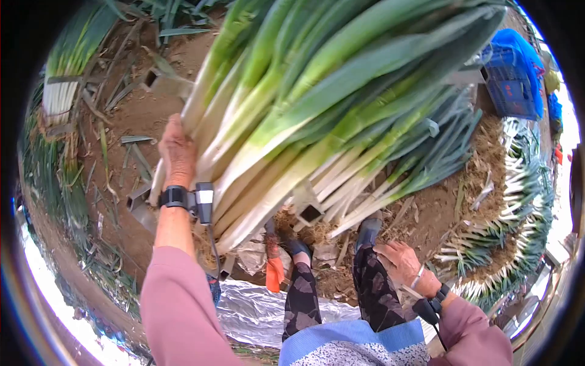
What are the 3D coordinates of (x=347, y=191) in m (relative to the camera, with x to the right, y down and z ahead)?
(0.150, 0.003, 0.564)

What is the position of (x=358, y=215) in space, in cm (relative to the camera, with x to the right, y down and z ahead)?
(23.1, 9.6, 69.5)

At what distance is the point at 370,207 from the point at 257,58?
0.647 metres

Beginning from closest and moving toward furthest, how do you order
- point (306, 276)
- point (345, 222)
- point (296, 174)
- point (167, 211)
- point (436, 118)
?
point (167, 211) < point (296, 174) < point (436, 118) < point (306, 276) < point (345, 222)

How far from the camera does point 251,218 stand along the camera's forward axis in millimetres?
337

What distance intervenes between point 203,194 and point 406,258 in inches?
15.99

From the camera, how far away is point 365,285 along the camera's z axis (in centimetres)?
54.4

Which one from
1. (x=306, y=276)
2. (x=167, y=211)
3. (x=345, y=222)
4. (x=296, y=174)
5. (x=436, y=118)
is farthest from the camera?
(x=345, y=222)

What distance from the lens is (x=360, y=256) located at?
2.239ft

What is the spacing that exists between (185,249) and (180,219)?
42 mm

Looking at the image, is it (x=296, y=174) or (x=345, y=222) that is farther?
(x=345, y=222)

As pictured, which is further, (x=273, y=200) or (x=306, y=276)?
(x=306, y=276)

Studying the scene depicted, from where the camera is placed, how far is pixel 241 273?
34.32 inches

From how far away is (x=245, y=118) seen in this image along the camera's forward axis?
23.6cm

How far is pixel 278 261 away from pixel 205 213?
0.462 metres

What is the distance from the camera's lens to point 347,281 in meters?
0.913

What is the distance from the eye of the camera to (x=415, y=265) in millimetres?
313

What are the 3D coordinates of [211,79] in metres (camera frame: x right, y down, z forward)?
(-0.148, -0.189, 0.252)

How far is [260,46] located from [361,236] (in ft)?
2.403

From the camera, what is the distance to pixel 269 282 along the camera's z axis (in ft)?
2.177

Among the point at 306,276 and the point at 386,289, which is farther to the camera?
the point at 306,276

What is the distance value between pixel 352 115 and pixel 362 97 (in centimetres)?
3.1

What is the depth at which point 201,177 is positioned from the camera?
1.059 ft
